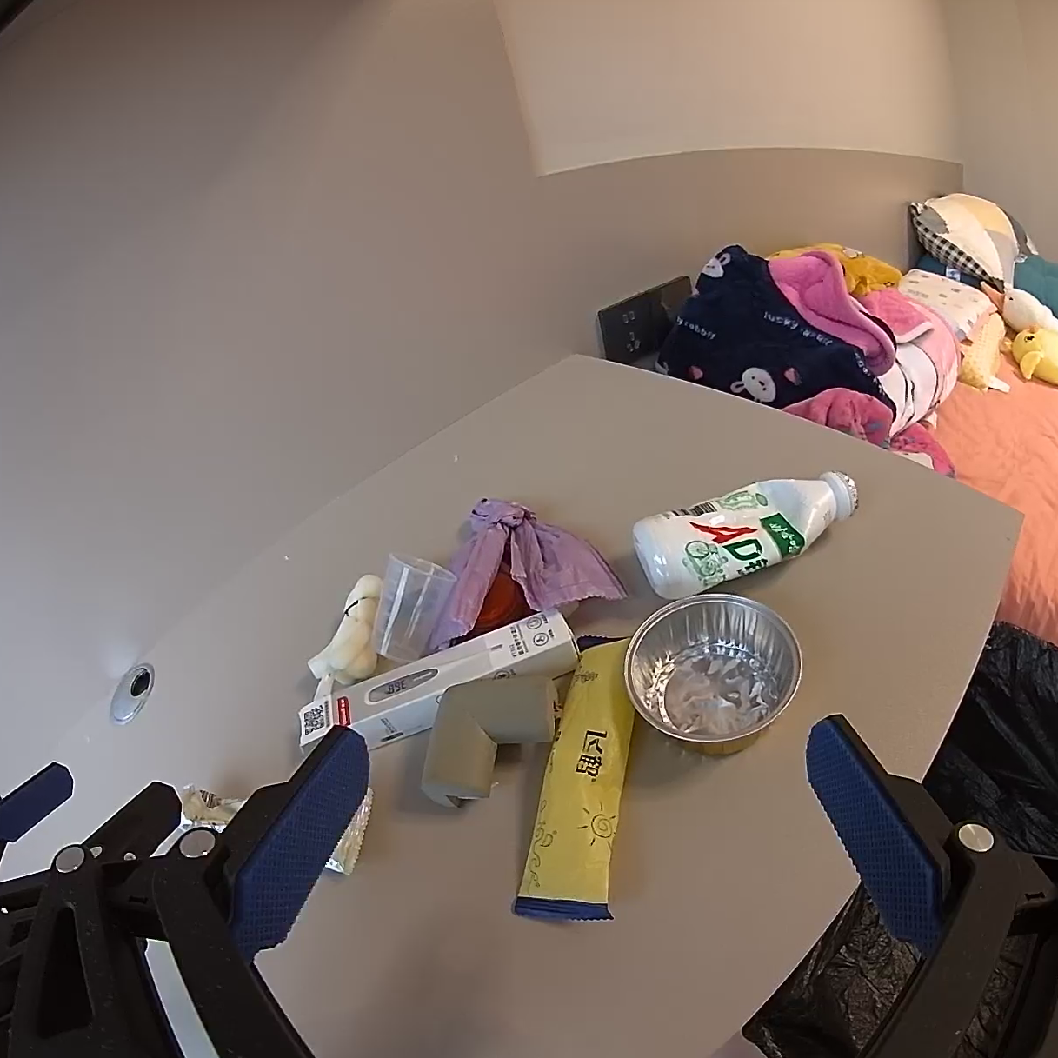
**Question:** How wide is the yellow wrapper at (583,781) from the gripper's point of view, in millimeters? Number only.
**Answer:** 35

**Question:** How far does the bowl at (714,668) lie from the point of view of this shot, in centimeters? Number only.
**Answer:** 27.6

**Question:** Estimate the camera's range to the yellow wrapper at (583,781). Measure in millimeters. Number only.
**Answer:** 222

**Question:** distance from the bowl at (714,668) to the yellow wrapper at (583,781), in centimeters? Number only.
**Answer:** 9.7

